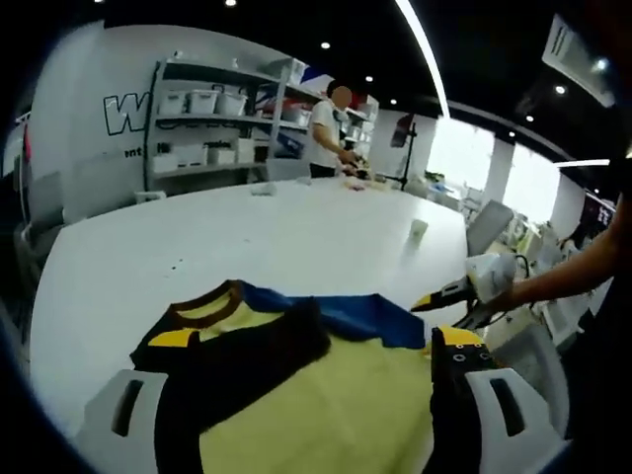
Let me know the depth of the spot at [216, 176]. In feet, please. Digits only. 8.2
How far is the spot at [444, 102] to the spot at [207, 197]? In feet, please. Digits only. 15.2
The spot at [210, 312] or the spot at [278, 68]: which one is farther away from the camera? spot at [278, 68]
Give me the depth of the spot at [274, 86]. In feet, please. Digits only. 7.6
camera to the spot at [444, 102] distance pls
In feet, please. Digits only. 10.2
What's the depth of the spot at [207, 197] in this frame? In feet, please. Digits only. 2.9
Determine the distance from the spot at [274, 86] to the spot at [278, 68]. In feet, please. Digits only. 1.0
